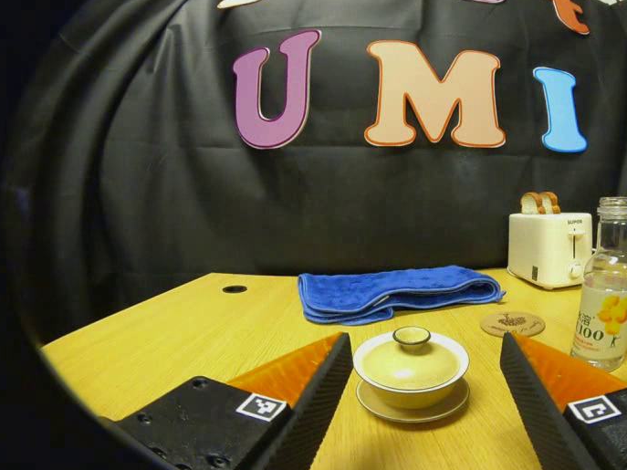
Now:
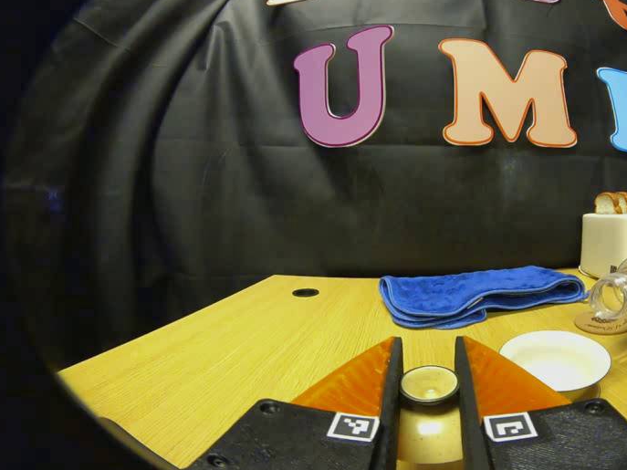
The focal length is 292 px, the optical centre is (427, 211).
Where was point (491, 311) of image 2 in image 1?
[398, 310]
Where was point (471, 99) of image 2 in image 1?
[395, 100]
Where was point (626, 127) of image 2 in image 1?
[560, 126]
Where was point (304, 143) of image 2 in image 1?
[238, 145]
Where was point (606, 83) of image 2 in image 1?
[542, 83]
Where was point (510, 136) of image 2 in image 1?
[434, 136]
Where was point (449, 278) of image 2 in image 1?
[367, 277]
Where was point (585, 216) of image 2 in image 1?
[511, 216]
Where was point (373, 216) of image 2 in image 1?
[299, 216]
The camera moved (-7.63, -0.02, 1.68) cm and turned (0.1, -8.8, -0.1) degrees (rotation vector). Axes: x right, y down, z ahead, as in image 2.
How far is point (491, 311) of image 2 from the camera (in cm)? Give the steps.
Match in image 1: (398, 310)
Lens distortion: too large to triangulate
Depth ≈ 43.1 cm
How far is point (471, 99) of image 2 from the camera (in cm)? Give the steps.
Match in image 1: (395, 100)
Lens distortion: too large to triangulate
Depth ≈ 63.6 cm
